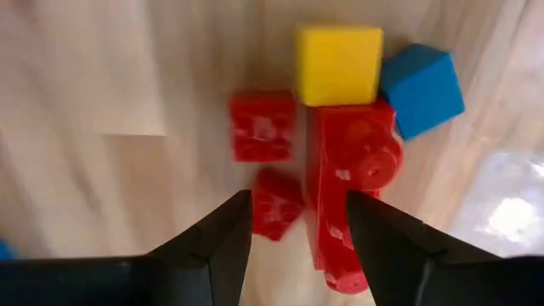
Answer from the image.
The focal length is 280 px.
1. Seen from in front of a backlit sign showing this photo, does the blue cube at (420, 84) appear to the left or right of the yellow cube at (338, 59)?
A) left
B) right
B) right
2. If this photo were mirrored horizontally, would the blue cube at (420, 84) appear to the right or left of the yellow cube at (338, 59)?
A) left
B) right
A) left
